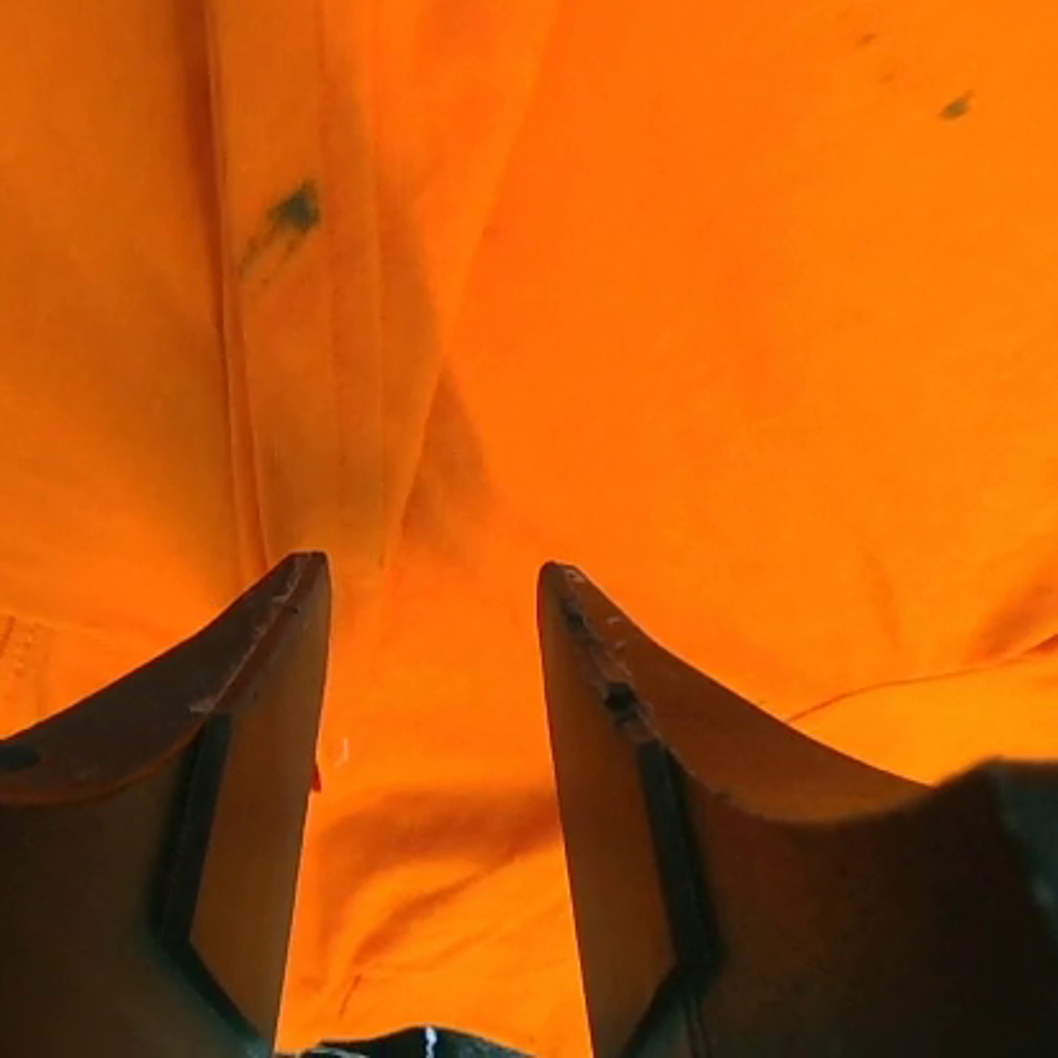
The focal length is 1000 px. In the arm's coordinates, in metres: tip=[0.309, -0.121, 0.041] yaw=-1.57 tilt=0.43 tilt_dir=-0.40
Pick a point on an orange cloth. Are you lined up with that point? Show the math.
Orange cloth: at (730, 222)
Where the gripper would land: (413, 512)
Error right in the image ~ 0.049 m
Error up in the image ~ 0.047 m
Image right, in the arm's axes = (cos(yaw), sin(yaw)) = (cos(-1.57), sin(-1.57)) = (0.001, -1.000)
Image up, in the arm's axes = (-sin(yaw), cos(yaw)) = (1.000, 0.001)
Move = error right * image right + error up * image up = 0.049 * (0.001, -1.000) + 0.047 * (1.000, 0.001) = (0.047, -0.049) m
Goal = tip + move = (0.309, -0.121) + (0.047, -0.049) = (0.356, -0.170) m
Distance to move = sqrt(0.047**2 + (-0.049)**2) = 0.068 m
Lined up (within 0.02 m)? 0.068 >= 0.02, so no
